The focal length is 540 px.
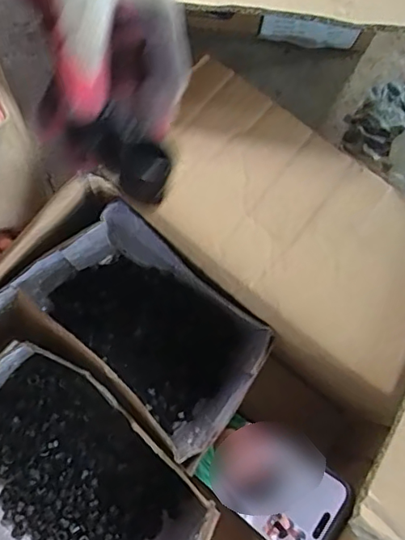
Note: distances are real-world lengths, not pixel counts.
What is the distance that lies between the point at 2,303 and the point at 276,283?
0.703 ft

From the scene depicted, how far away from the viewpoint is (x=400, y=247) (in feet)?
1.362

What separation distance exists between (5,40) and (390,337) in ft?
1.623

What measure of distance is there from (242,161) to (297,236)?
0.072m

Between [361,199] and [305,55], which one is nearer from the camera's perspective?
[361,199]

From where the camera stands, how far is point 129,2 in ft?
0.953

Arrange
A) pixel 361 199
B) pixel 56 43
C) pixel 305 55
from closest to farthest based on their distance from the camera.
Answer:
pixel 56 43
pixel 361 199
pixel 305 55

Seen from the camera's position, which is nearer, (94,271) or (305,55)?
(94,271)

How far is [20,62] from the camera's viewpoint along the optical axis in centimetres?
57.4

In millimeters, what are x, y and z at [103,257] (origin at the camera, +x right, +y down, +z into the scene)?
(-93, -11, 497)

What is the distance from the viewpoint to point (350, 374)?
39.3 centimetres

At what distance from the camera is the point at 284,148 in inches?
16.63

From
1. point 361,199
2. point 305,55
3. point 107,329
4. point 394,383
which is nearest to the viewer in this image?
point 394,383

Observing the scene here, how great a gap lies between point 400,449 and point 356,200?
0.609ft

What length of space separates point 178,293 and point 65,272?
4.24 inches

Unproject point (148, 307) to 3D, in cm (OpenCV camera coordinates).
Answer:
(-5.1, 3.6, 50.3)

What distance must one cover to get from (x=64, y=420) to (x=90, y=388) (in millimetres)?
38

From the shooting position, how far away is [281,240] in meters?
0.410

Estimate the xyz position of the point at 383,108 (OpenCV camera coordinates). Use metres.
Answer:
(0.187, -0.168, 0.570)

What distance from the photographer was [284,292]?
39.9cm

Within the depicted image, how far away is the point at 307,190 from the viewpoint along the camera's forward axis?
1.390ft

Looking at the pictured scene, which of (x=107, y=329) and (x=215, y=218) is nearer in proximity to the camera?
(x=215, y=218)

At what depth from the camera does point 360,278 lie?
414 millimetres
